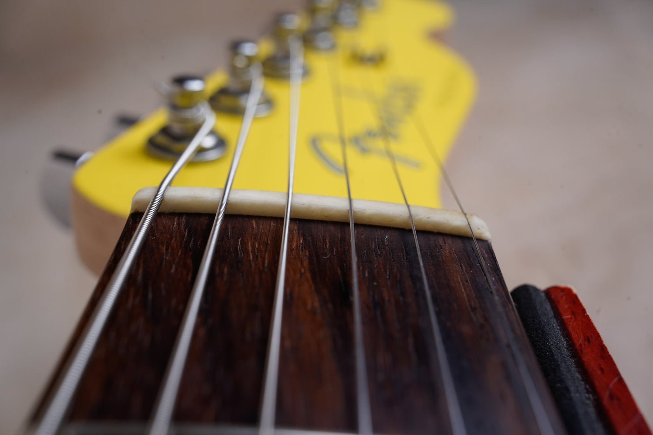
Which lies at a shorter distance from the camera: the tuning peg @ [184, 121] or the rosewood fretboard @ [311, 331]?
From the camera's viewpoint, the closer of the tuning peg @ [184, 121] and the rosewood fretboard @ [311, 331] is the rosewood fretboard.
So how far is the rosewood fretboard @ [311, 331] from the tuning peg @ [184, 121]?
Taking depth into account, the rosewood fretboard @ [311, 331] and the tuning peg @ [184, 121] are 47 millimetres apart.
